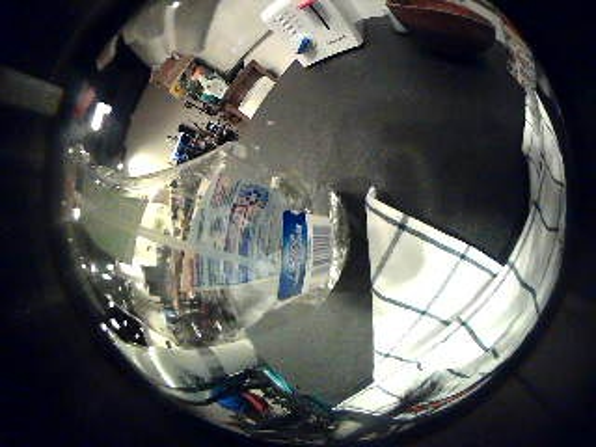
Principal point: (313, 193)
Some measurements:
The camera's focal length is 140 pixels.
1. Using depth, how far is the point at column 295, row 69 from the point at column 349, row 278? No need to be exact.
49 centimetres.
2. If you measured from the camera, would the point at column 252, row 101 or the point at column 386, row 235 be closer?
The point at column 386, row 235.
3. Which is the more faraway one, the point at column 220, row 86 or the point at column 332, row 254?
The point at column 220, row 86.
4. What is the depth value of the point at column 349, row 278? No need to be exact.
12 centimetres.
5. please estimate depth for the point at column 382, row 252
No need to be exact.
9 centimetres.
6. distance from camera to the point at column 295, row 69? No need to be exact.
33 centimetres.
